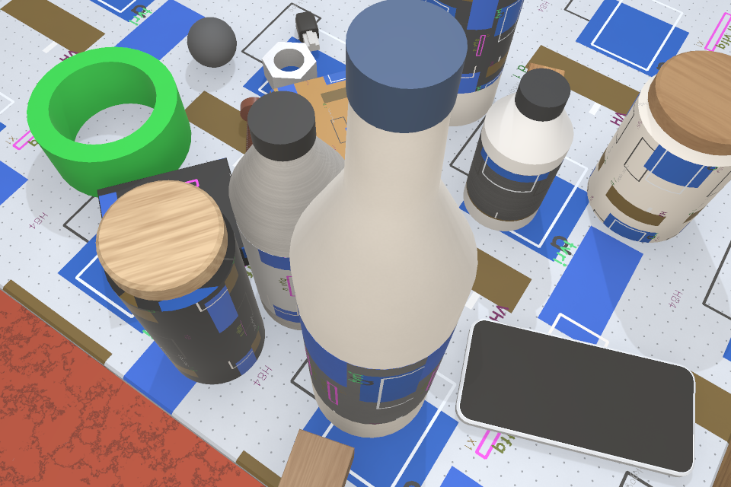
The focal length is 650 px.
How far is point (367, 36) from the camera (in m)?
0.159
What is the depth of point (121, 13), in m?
0.573
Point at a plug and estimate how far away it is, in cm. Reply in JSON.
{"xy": [308, 30], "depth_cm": 55.0}
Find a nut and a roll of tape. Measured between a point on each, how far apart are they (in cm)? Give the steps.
Nut: at (286, 58), depth ≈ 54.1 cm
Roll of tape: at (97, 92), depth ≈ 50.6 cm
Offset across the image ≈ 14.8 cm
Depth offset = 54.1 - 50.6 = 3.5 cm
Total distance = √(offset across the image² + depth offset²) = √(14.8² + 3.5²) = 15.2 cm
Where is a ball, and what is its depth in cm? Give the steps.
Pixel: (212, 42)
Opposite edges: (212, 17), (212, 67)
Apparent size = 67 - 17 = 50 px
True size ≈ 3.9 cm
Distance from the camera = focal length × true size / apparent size = 650 × 3.9 / 50 = 50.7 cm
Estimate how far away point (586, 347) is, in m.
0.431
